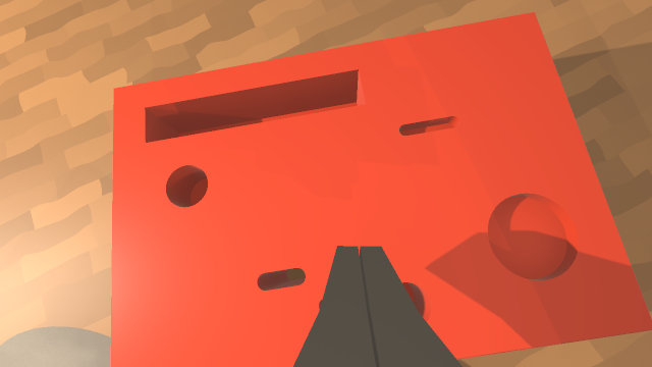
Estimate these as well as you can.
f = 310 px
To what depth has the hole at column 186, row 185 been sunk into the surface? 22 mm
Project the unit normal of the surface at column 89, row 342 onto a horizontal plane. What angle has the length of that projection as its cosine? 0°
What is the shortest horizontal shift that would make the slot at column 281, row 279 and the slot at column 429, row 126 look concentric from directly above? 87 mm
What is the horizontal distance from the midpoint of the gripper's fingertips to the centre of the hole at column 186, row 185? 78 mm
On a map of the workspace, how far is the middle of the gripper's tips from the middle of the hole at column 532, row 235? 68 mm
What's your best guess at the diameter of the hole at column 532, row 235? 33 mm
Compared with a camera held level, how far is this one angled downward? 76°
